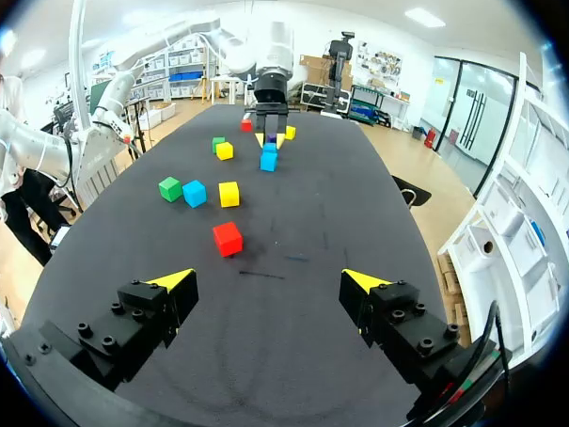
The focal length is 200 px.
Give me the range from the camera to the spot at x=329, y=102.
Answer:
~241.6 centimeters.
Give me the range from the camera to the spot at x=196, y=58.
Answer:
~308.7 centimeters.
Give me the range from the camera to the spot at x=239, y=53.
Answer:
~38.7 centimeters.
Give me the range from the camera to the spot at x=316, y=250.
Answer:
~28.5 centimeters.
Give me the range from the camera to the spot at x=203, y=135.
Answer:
~52.6 centimeters.
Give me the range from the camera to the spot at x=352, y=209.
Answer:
~36.2 centimeters.
